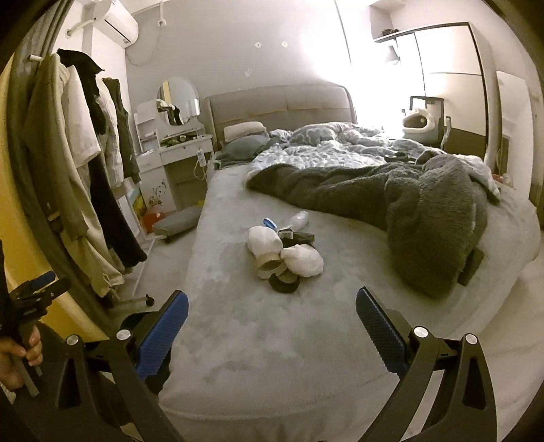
Prompt: From this vantage point, how far off is the surface at (x=355, y=276)?
Response: 0.32 m.

Prompt: Depth to the surface at (x=198, y=76), please.
Response: 1.57 m.

Prompt: Seen from the camera, which is farther off, the surface at (x=208, y=164) or the surface at (x=373, y=118)?
Response: The surface at (x=373, y=118).

Prompt: Find the depth of the surface at (x=377, y=76).
Response: 1.87 m.

Prompt: What's the camera's distance to the surface at (x=195, y=173)?
Response: 1.82 m.

